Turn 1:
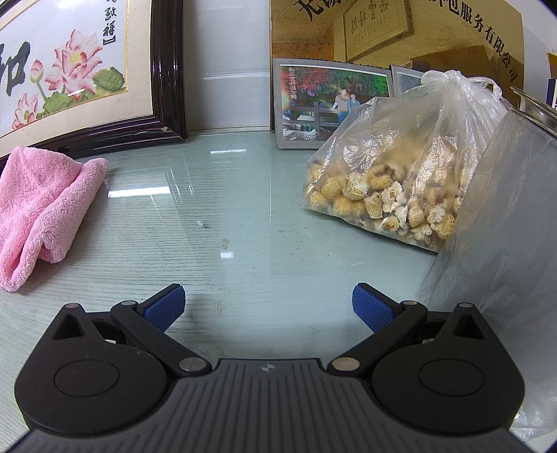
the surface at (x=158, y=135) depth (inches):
13.8
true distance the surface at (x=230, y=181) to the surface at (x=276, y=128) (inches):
4.6
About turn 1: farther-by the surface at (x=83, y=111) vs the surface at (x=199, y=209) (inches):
3.4
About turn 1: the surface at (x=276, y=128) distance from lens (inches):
13.1
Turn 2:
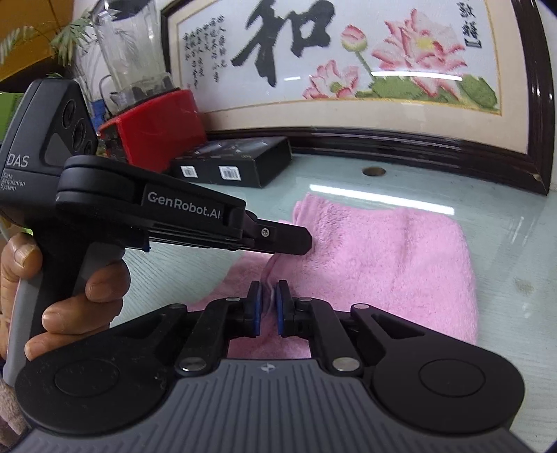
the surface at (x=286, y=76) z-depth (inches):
16.1
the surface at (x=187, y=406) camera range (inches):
1.6
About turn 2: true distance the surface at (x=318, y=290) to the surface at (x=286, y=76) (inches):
15.7
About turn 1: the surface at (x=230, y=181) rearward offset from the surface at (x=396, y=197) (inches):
3.7
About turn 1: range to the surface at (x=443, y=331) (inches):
2.4
